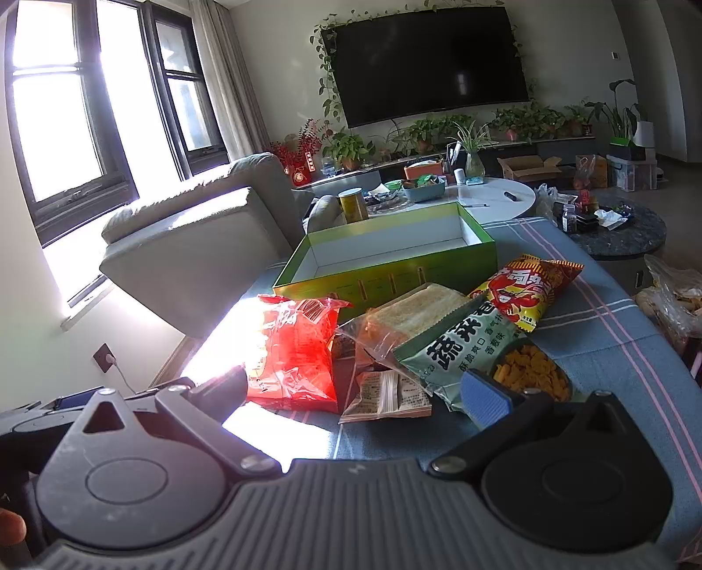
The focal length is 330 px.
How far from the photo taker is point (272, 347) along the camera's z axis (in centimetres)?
30.1

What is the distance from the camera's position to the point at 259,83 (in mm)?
2303

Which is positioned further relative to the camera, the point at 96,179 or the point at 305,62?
the point at 305,62

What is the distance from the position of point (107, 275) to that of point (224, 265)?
38.5cm

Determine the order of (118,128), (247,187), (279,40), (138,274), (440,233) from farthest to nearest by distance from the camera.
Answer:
(279,40)
(118,128)
(138,274)
(247,187)
(440,233)

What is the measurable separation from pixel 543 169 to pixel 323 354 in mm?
2331

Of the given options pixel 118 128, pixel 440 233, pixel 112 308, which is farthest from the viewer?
pixel 118 128

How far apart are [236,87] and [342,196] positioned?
187.4cm

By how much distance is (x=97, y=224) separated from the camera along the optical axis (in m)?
1.097

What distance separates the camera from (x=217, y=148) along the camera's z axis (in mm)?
2144

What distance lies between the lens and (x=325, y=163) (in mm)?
2487

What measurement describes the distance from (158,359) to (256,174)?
101.4cm

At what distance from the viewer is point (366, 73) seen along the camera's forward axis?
2.158 meters

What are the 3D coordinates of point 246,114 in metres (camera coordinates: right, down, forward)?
(-0.852, -1.396, 2.199)

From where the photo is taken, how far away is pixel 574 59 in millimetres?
1839

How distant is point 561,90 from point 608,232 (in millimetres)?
2267

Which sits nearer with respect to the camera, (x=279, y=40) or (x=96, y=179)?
(x=96, y=179)

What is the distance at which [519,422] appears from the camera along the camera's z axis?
0.067 metres

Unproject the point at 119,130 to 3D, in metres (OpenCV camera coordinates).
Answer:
(-1.223, -0.837, 1.216)

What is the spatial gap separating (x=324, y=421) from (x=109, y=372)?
1.120m

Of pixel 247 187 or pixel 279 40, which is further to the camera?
pixel 279 40

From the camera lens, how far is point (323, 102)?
2.329m

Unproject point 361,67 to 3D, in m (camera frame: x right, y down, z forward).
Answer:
(0.055, -1.768, 2.134)
